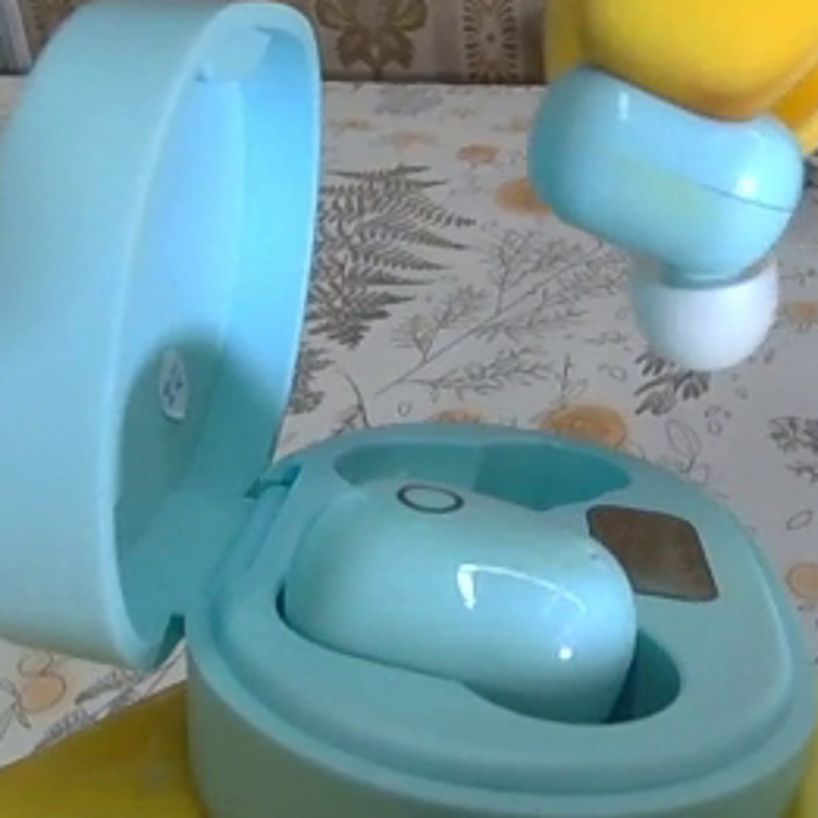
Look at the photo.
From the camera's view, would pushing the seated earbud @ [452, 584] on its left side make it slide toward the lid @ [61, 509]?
No

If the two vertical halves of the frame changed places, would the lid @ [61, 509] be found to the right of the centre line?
Yes

